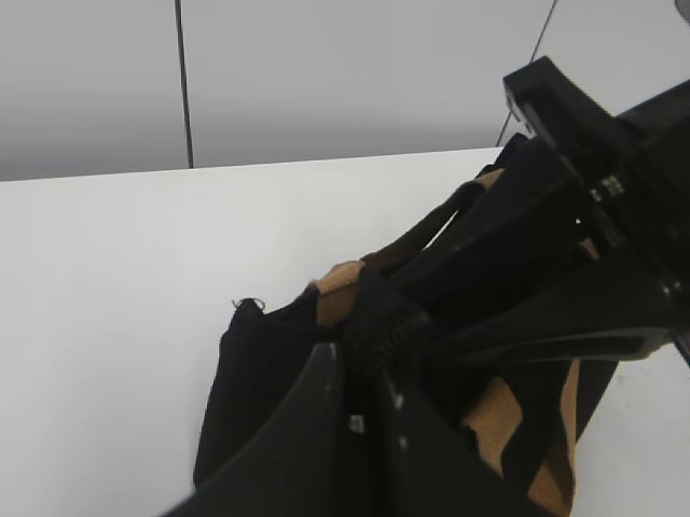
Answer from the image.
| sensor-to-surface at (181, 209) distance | 502 mm |
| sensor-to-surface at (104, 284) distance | 432 mm |
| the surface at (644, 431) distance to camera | 385 mm |
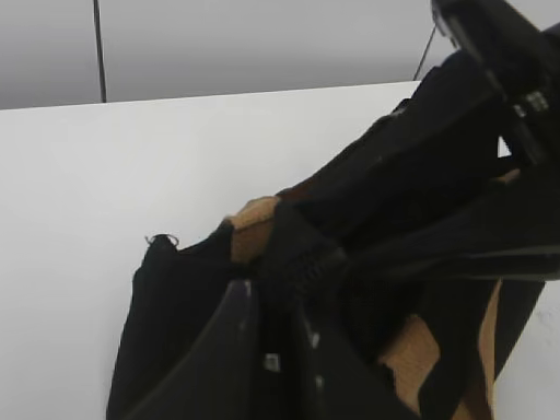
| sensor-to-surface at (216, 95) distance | 561 mm |
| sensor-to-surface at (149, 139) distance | 506 mm |
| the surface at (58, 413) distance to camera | 339 mm |
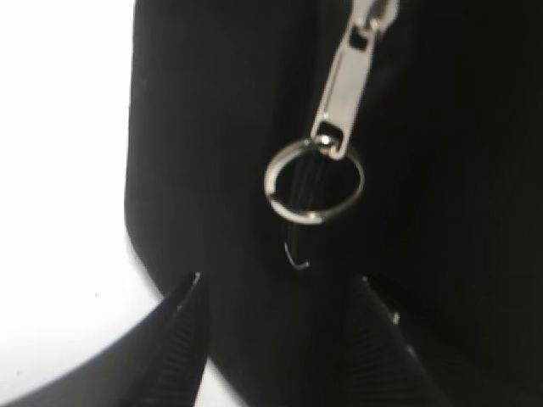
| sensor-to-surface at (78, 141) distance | 222 mm |
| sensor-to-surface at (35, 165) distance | 206 mm |
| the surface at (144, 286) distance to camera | 175 mm |
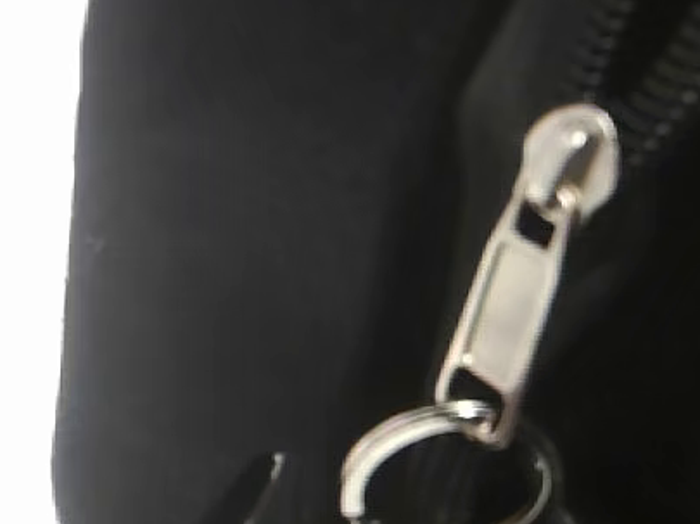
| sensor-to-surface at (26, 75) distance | 295 mm |
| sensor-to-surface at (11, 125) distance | 274 mm |
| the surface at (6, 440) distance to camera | 193 mm |
